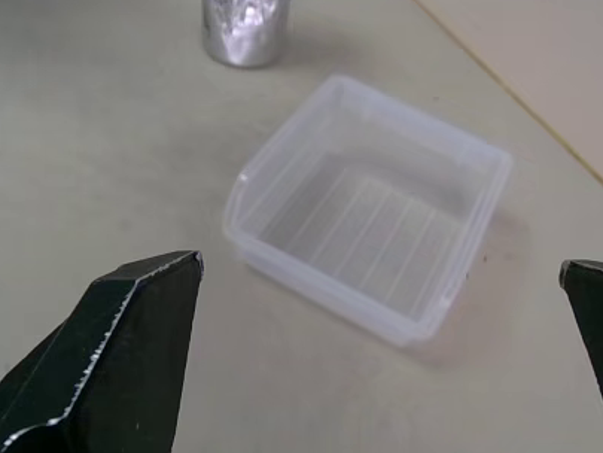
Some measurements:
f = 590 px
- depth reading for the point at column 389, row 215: 0.303m
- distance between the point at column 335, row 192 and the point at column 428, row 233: 0.052m
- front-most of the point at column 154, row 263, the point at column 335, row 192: The point at column 154, row 263
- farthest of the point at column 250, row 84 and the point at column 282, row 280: The point at column 250, row 84
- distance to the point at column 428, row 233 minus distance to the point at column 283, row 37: -0.053m
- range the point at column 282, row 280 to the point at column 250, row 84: 0.137m
